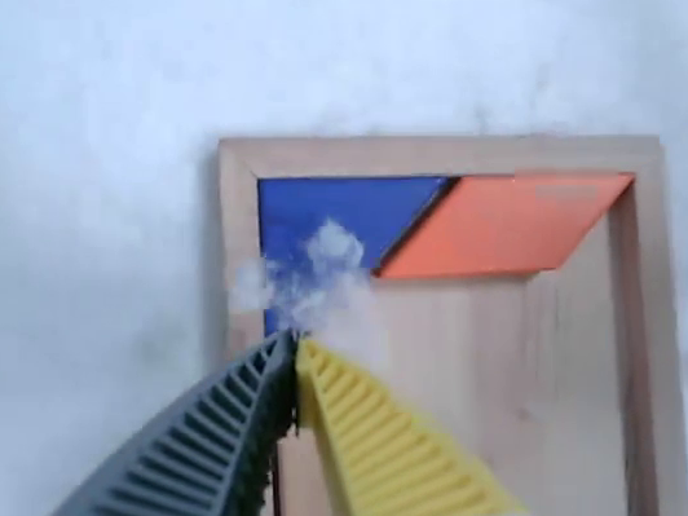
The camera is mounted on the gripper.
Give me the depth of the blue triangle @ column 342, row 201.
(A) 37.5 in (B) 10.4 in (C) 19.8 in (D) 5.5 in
D
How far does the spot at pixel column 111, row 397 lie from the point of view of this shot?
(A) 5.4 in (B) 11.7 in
A
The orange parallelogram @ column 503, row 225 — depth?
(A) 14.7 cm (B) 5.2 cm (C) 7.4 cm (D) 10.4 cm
A
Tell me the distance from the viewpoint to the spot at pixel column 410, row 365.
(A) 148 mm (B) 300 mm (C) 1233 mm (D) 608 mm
A
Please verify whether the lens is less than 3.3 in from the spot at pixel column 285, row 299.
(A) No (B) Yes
A
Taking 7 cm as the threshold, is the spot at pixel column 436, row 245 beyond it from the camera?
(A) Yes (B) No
A
